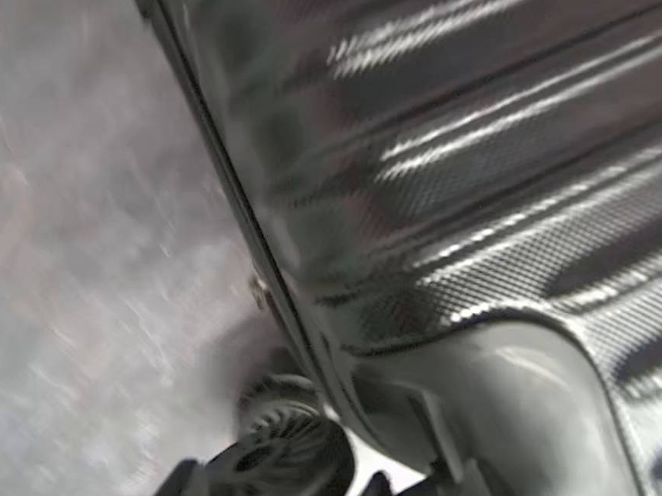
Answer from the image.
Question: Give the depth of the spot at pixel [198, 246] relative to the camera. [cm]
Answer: ~30.5 centimeters

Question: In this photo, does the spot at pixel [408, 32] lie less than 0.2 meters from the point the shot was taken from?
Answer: yes

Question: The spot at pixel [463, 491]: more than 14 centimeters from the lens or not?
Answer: no

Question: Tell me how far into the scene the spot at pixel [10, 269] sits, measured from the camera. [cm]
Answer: ~29.3 centimeters

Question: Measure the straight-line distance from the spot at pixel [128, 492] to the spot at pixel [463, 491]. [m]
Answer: ~0.265 meters

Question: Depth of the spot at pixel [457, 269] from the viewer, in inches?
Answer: ~4.2 inches

